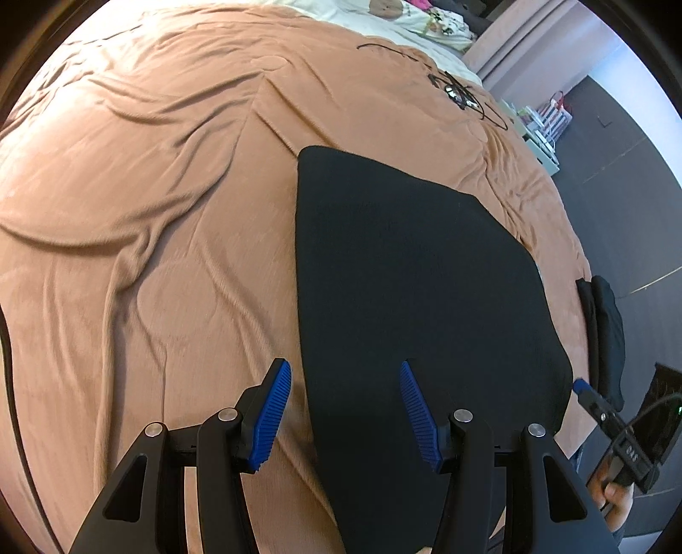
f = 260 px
(1) Camera-to-rumpled tan blanket at pixel (x=141, y=222) range, in metres? Roughly is fine. Answer in a sentence.
Solution: In this image, the depth of the rumpled tan blanket at pixel (x=141, y=222) is roughly 0.14 m.
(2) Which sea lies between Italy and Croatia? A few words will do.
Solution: The Adriatic Sea
(3) Is the separation between the point at (x=342, y=92) and the camera under 0.4 m? True or false?
Solution: true
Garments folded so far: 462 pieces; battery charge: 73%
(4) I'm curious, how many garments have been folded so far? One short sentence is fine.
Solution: So far, 462 pieces have been folded.
(5) distance from camera to the point at (x=241, y=313), in metres? Roughly is fine. Answer in a sentence.
Solution: The distance between the lens and the point at (x=241, y=313) is 0.15 m.
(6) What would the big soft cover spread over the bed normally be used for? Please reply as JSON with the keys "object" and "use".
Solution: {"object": "blanket", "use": "keeping someone warm in bed"}
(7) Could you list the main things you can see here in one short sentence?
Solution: I can see a tan blanket, a piece of black fabric, gripper fingers with blue pads, some dark cables and part of a person's hand.
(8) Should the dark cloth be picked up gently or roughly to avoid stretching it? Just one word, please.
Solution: Gently
